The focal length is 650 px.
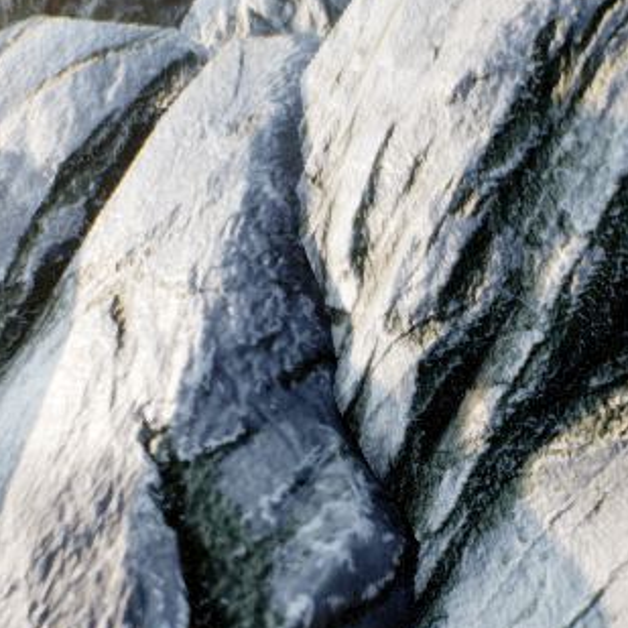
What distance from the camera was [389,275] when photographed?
3.76 meters

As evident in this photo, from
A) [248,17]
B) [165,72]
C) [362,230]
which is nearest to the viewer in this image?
[362,230]

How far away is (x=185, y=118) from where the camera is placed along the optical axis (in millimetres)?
7004

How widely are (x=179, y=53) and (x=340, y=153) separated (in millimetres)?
4721

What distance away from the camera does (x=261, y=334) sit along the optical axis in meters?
4.23

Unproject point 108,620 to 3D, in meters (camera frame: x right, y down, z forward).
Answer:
(-1.01, 1.50, 2.97)

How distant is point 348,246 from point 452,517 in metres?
1.78

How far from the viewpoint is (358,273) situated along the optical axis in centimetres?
405

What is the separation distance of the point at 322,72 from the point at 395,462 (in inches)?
143

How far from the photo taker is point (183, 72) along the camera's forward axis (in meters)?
8.46

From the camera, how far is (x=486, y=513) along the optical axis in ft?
10.1

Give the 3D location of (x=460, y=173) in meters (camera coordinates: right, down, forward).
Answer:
(0.76, -0.69, 3.55)

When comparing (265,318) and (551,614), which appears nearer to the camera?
(551,614)

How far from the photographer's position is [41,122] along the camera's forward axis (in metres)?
9.21

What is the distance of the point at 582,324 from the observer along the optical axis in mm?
3076

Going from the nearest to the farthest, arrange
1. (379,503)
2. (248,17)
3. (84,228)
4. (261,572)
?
(261,572), (379,503), (84,228), (248,17)

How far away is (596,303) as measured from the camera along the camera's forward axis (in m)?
3.07

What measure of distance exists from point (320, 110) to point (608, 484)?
12.3 feet

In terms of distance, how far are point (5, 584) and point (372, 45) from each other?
4.31 meters

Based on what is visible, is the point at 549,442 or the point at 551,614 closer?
the point at 551,614

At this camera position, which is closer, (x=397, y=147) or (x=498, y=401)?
(x=498, y=401)

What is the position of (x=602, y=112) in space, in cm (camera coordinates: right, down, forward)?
(135, -91, 326)

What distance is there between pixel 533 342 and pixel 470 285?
47cm
